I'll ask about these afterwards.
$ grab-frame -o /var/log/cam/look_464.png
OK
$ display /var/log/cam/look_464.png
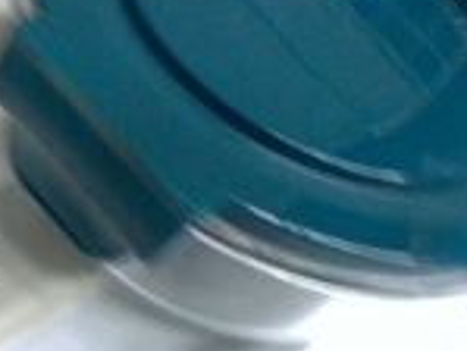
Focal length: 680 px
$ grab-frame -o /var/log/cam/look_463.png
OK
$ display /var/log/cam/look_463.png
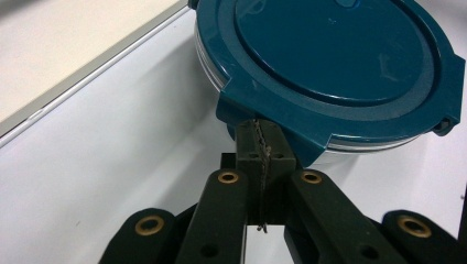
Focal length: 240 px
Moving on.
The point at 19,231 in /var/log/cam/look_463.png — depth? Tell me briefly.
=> I'd say 12.7 cm.
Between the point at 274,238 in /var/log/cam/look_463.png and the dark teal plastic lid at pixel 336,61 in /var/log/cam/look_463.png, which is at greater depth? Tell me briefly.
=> That would be the point at 274,238 in /var/log/cam/look_463.png.
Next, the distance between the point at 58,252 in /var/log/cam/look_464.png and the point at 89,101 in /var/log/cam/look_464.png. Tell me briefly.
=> It comes to 5.8 cm.
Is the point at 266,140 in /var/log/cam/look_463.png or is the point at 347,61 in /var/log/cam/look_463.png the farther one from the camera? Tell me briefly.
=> The point at 347,61 in /var/log/cam/look_463.png.
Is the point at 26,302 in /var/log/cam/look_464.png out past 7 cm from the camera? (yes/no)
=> Yes.
